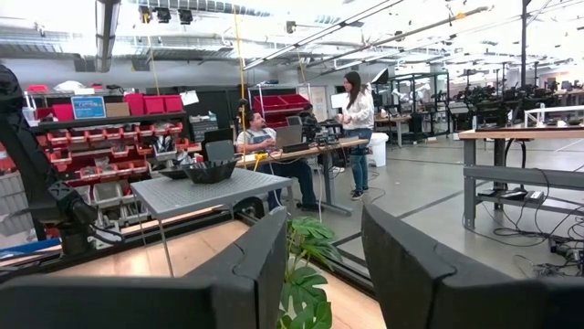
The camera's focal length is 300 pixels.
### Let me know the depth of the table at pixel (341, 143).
About 2.890 m.

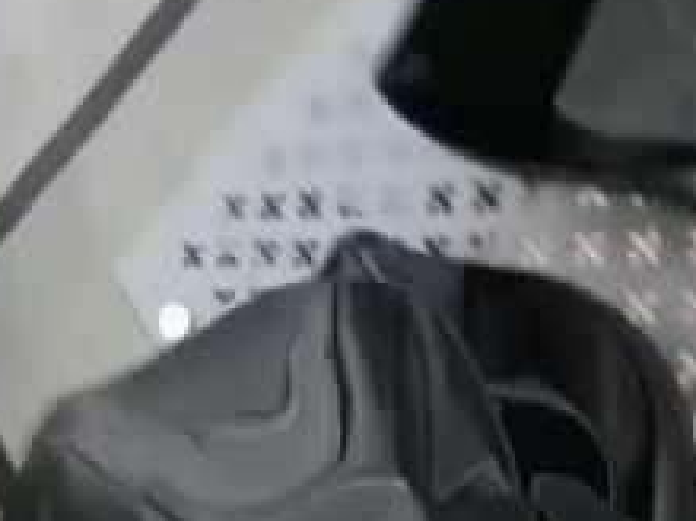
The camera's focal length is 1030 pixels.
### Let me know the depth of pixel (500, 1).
About 0.198 m.

